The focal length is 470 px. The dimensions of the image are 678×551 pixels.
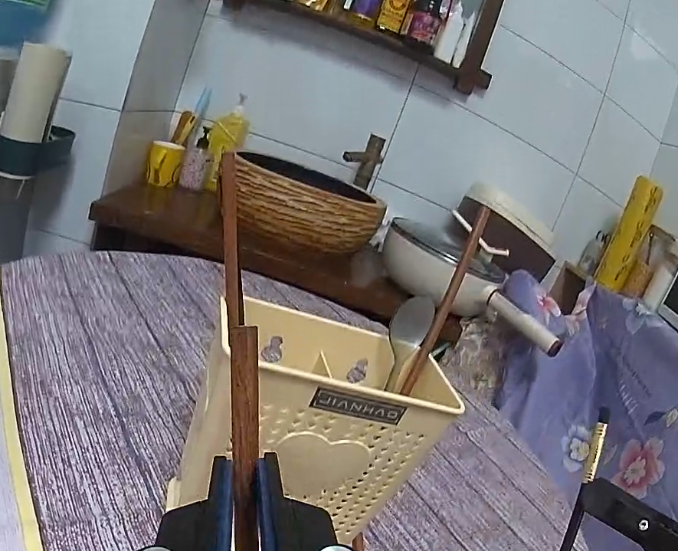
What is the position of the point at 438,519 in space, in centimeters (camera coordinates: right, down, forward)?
(9.9, 21.5, 38.0)

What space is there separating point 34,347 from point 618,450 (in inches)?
44.17

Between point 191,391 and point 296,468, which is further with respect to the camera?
point 191,391

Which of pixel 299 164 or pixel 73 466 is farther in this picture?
pixel 299 164

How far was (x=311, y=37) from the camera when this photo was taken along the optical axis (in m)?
1.158

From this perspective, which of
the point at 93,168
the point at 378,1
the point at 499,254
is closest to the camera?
the point at 93,168

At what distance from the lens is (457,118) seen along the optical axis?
1.260 m

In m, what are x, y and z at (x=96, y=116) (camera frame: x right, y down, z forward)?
(-0.458, -0.334, 0.806)

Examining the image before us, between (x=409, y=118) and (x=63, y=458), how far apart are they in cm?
119.9

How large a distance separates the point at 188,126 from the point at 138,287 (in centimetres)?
73.2

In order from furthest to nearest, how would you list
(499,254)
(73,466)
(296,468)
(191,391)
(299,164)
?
1. (299,164)
2. (499,254)
3. (191,391)
4. (73,466)
5. (296,468)

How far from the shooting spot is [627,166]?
133.6 centimetres

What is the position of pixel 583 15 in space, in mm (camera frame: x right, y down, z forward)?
(804, -831, 1171)

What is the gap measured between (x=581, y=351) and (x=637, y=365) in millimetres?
161

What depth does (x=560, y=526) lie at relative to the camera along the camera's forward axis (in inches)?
17.45

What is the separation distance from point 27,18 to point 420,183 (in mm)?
1048

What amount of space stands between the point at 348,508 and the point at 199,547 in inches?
8.64

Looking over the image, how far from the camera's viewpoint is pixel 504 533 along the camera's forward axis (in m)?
0.396

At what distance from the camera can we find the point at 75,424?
302 mm

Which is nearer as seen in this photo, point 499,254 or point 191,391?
point 191,391

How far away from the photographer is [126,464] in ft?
0.951

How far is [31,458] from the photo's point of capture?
0.252m

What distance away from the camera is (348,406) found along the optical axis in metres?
0.228
